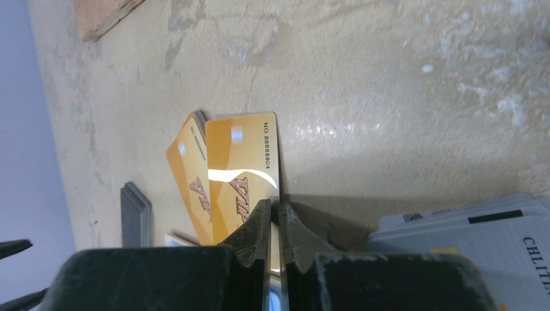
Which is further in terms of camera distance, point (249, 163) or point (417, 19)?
point (249, 163)

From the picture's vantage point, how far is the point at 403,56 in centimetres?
10.1

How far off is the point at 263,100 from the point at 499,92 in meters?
0.101

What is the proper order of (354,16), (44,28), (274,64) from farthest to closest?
(44,28)
(274,64)
(354,16)

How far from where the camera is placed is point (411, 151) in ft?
0.341

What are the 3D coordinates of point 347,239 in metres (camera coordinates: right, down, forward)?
(0.031, 0.037, 0.129)

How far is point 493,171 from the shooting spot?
0.088 meters

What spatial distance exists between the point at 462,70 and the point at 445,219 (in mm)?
48

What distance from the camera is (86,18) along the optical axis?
11.16 inches

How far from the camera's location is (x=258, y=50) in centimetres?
14.8

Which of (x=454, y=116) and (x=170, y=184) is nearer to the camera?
(x=454, y=116)

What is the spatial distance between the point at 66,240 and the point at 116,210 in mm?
431

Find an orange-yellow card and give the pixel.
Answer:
[250,162]

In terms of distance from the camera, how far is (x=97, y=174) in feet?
1.310

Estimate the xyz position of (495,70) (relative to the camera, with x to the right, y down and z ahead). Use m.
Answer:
(0.065, -0.027, 0.084)

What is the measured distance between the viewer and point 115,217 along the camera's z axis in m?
0.373

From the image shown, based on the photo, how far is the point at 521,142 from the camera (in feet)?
0.270

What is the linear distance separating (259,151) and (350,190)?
55 millimetres
